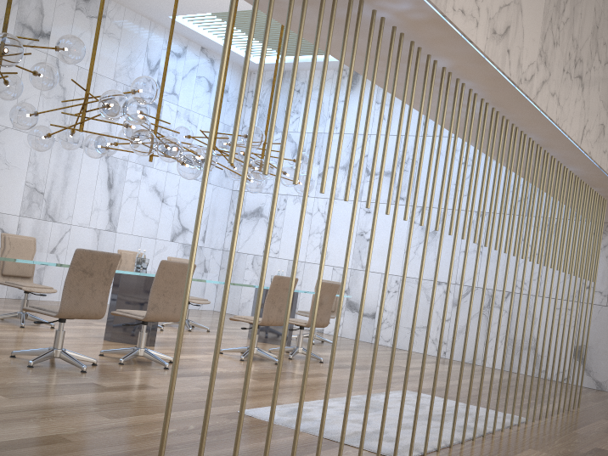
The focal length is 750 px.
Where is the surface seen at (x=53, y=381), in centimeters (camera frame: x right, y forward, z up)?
(-185, 549, -113)

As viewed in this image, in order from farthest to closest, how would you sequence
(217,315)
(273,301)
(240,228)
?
1. (240,228)
2. (217,315)
3. (273,301)

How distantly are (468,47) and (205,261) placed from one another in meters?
11.1

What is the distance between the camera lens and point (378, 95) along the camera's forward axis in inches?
549

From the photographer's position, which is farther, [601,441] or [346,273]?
[601,441]

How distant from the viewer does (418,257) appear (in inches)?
517

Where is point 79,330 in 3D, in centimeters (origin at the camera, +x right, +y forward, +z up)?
(-262, 869, -120)

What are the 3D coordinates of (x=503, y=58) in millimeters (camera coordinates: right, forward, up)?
(1230, 4710, 1051)

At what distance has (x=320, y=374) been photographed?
818 cm

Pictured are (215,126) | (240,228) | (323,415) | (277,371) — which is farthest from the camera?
(240,228)

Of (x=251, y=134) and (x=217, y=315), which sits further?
(x=217, y=315)

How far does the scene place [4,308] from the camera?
32.0ft

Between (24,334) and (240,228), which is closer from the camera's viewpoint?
(24,334)

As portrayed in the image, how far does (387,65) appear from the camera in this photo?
4.03m

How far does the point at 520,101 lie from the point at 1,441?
398 centimetres

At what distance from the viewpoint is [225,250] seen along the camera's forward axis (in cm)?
1535

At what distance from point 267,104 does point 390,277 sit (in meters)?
4.48

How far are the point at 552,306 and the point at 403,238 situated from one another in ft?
9.09

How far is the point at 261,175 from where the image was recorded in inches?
366

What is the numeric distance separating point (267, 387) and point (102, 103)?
306 cm

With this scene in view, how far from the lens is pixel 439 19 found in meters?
3.98

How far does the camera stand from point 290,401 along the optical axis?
6.27m

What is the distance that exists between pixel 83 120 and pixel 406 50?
13.7 ft
